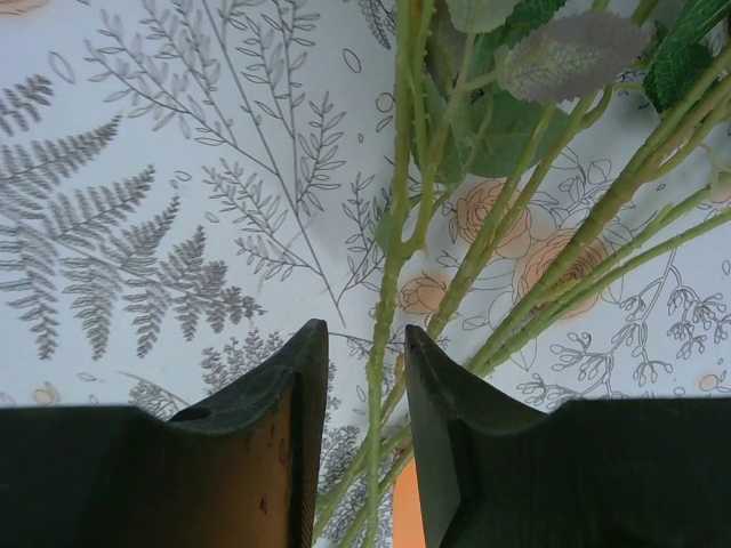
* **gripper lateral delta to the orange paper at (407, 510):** 0.022 meters right.
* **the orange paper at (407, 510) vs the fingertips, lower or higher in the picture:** Lower.
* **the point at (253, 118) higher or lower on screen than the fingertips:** Higher.
